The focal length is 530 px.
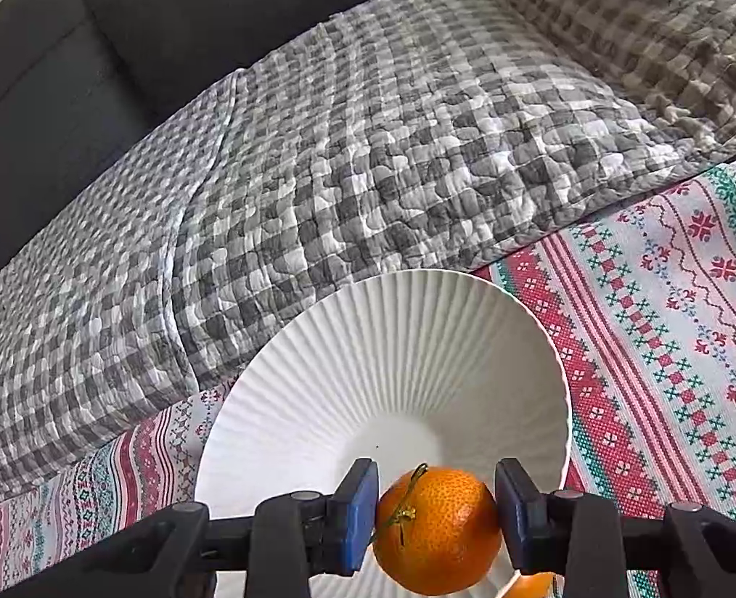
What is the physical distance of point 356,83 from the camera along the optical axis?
1.575 feet

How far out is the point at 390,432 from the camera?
0.930 feet

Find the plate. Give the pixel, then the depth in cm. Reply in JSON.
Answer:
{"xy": [396, 361], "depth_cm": 29.5}

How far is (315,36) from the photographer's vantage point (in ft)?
2.097

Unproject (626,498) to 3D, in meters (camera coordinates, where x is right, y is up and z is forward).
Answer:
(0.109, -0.084, 0.200)

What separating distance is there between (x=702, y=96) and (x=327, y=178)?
25.3cm

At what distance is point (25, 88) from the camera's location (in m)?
0.769

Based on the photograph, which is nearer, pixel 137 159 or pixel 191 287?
pixel 191 287

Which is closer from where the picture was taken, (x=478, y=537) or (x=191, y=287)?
(x=478, y=537)

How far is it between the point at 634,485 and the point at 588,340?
82 mm

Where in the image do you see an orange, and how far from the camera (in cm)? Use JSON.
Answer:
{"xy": [437, 533], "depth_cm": 11.9}

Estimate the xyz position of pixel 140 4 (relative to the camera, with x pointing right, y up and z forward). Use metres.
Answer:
(-0.362, 0.456, 0.693)

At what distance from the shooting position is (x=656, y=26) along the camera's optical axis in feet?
1.035

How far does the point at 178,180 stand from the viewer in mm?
549

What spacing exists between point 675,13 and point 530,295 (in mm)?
248

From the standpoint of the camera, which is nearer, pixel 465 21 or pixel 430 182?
pixel 430 182

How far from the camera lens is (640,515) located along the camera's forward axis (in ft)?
0.626

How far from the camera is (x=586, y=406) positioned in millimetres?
232

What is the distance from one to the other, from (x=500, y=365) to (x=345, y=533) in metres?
0.168
